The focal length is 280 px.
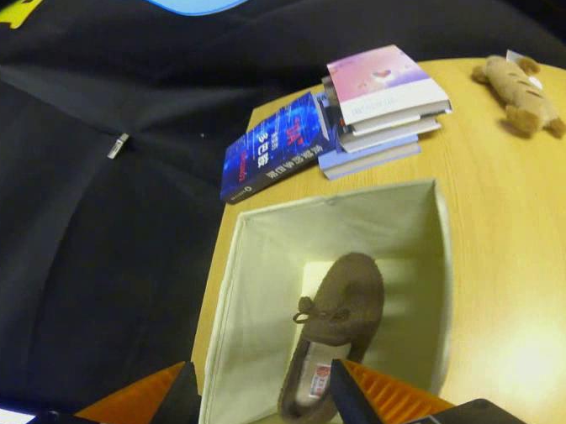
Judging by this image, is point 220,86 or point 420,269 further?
point 220,86

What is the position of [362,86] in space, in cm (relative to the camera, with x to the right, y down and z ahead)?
(13.2, -24.5, 40.5)

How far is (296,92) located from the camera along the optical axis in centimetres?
69.8

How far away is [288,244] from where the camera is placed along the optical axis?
33.7 cm

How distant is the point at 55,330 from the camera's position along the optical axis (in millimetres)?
486

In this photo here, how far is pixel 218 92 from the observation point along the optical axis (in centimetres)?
77.4

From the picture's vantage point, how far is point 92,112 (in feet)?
2.342

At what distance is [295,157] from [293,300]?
0.267 meters

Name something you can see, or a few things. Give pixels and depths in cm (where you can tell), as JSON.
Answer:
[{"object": "plush toy", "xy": [516, 94]}, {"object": "light wooden table", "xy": [526, 222]}, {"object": "blue book", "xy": [273, 146], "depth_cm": 50.7}]

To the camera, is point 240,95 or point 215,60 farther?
point 240,95

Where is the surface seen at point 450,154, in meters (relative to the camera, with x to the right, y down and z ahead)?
(0.256, -0.114, 0.363)

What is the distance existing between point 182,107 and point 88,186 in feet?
1.357

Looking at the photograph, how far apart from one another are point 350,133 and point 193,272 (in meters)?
0.711

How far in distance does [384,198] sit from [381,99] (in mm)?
239

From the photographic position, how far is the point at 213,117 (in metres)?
0.868

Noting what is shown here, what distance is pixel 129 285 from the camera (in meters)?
0.696

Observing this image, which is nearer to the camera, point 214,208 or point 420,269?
point 420,269

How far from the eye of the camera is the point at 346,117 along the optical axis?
38.0 cm
